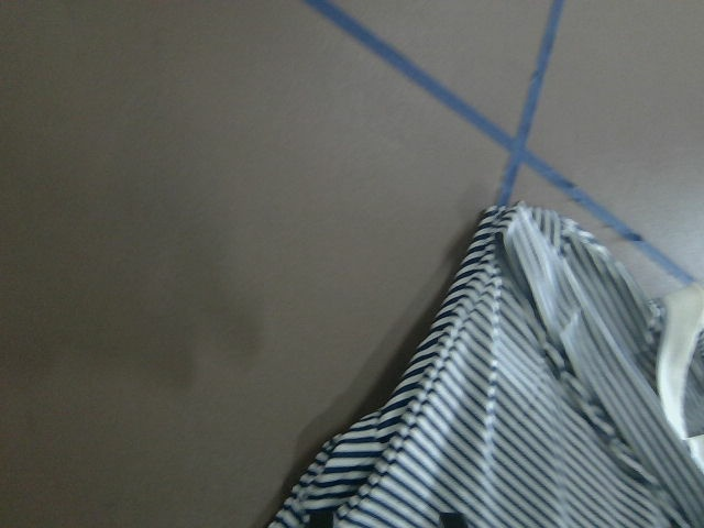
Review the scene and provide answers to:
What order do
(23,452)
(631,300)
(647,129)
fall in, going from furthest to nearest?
(647,129)
(631,300)
(23,452)

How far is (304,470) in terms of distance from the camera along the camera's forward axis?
0.794 ft

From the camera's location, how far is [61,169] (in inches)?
7.62

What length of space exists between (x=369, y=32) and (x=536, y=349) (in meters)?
0.211

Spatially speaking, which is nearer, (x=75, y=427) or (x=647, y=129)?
(x=75, y=427)

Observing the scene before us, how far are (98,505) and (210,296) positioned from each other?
9.1cm

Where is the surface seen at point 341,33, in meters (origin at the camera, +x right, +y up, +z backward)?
(-0.006, 0.118, -0.258)

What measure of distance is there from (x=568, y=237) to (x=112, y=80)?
0.275m

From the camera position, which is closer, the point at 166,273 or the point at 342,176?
the point at 166,273

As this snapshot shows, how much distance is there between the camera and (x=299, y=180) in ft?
0.806

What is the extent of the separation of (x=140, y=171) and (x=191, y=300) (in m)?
0.057

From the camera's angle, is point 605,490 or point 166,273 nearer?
point 166,273

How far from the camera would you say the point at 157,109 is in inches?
8.33

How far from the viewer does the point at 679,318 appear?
1.258 feet

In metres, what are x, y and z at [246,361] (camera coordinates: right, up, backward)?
(-0.048, -0.043, -0.231)

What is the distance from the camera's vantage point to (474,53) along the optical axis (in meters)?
0.299

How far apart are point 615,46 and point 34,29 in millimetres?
363

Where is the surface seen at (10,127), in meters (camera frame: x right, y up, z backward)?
(-0.126, 0.051, -0.187)

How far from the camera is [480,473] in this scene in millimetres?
277

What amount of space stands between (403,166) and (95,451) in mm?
193

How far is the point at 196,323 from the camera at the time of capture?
218 mm

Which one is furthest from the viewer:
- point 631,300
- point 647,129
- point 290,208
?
point 647,129

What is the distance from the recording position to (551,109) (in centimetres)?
33.0
